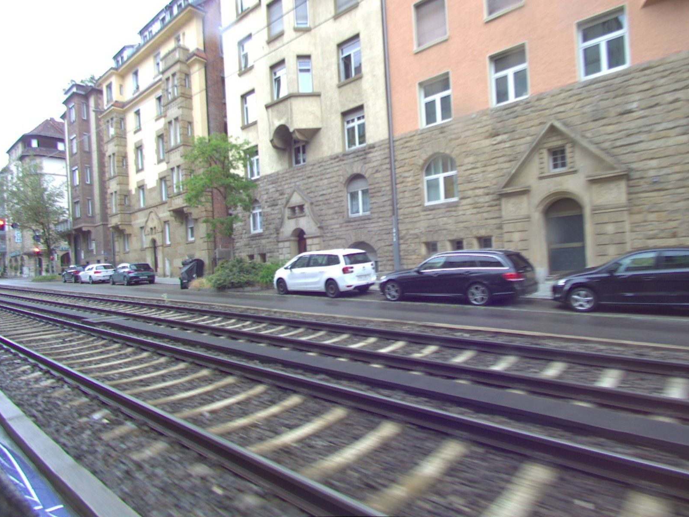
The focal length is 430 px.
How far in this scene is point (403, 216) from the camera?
18707mm

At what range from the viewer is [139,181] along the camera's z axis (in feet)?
122

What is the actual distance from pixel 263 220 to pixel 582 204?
55.9 feet

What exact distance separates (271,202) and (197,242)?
353 inches

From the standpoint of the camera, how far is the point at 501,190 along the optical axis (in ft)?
50.3

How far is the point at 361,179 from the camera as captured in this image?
67.9ft

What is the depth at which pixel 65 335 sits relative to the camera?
962 centimetres

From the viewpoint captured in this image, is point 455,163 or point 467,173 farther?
point 455,163

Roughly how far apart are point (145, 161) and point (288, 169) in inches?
735

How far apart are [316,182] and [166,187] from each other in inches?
598

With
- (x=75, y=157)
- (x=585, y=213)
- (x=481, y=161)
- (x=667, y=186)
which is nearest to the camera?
(x=667, y=186)

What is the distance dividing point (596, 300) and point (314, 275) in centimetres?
918

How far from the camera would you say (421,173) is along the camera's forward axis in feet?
59.7

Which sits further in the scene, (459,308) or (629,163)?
(629,163)

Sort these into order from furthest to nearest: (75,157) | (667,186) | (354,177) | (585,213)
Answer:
1. (75,157)
2. (354,177)
3. (585,213)
4. (667,186)

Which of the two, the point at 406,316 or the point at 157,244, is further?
the point at 157,244

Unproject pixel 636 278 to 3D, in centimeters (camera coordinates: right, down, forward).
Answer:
(637, 43, 915)

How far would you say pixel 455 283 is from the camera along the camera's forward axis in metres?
11.9

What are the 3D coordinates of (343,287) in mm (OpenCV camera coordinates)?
(-15, 955, 14801)

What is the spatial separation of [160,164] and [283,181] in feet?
50.5

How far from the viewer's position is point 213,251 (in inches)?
1195

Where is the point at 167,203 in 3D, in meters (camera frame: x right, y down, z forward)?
(-12.93, -3.89, 31.96)

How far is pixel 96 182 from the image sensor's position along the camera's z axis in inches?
1745
